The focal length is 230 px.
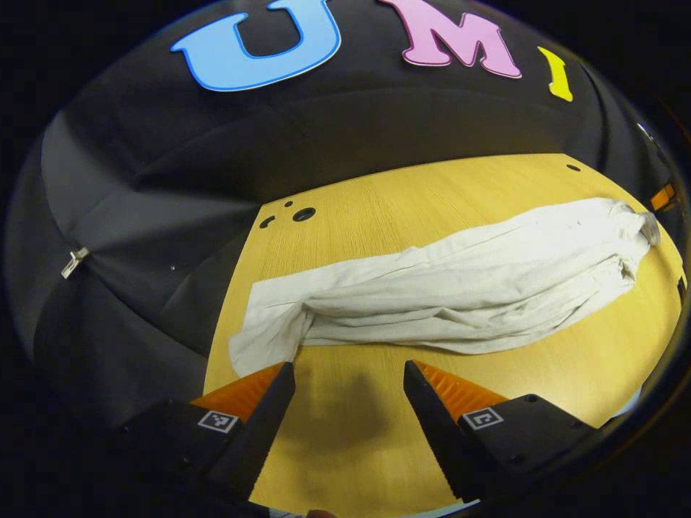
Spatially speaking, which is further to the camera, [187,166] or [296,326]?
[187,166]

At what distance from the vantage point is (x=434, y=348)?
0.202 meters

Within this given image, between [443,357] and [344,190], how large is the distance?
506 millimetres

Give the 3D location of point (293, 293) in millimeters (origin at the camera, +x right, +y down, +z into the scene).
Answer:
(-75, 56, 323)

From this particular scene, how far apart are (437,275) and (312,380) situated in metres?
0.201

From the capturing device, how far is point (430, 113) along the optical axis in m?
0.396

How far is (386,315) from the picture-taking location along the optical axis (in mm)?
239

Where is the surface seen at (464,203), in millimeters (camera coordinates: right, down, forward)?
(237, -126, 404)

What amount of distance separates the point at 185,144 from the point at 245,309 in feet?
1.416

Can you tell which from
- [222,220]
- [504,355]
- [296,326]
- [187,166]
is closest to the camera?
[504,355]

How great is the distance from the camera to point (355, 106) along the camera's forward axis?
0.377 m

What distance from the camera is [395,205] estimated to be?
17.99 inches

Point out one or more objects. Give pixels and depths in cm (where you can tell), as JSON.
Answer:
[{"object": "bunched waist", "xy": [628, 237]}, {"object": "wooden table", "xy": [361, 424], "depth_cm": 15.9}, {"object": "cuffs", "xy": [268, 338], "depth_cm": 25.4}]

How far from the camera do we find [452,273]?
0.263 m

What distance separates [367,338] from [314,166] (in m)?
0.468

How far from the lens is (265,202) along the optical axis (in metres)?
0.597

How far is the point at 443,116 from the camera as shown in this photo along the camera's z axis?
0.403 meters

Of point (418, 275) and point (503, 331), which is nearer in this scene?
point (503, 331)
